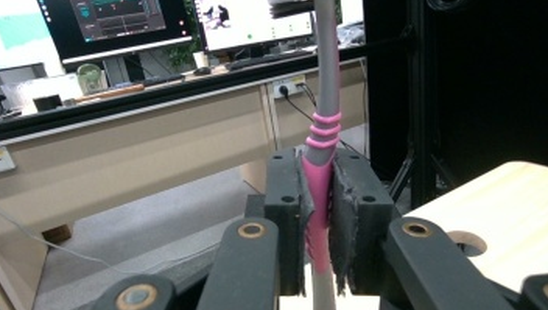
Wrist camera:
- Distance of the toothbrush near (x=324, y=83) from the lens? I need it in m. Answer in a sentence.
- Relative to the camera, the toothbrush near (x=324, y=83) sits at a depth of 0.090 m.
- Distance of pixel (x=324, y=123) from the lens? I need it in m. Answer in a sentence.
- Relative to the camera, pixel (x=324, y=123) sits at a depth of 0.091 m.
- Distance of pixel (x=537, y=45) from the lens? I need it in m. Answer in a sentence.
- Relative to the camera, pixel (x=537, y=45) sits at a depth of 0.947 m.
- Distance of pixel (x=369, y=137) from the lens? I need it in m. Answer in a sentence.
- Relative to the camera, pixel (x=369, y=137) sits at a depth of 1.423 m.
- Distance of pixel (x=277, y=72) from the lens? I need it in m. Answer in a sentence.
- Relative to the camera, pixel (x=277, y=72) sits at a depth of 1.020 m.
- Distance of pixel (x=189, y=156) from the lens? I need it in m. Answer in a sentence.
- Relative to the camera, pixel (x=189, y=156) sits at a depth of 1.450 m.
